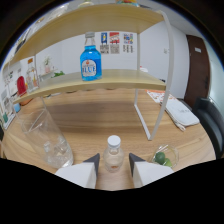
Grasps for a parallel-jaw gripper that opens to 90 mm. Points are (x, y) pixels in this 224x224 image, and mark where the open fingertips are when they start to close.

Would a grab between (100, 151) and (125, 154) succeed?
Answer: Yes

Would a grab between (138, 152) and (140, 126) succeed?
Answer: No

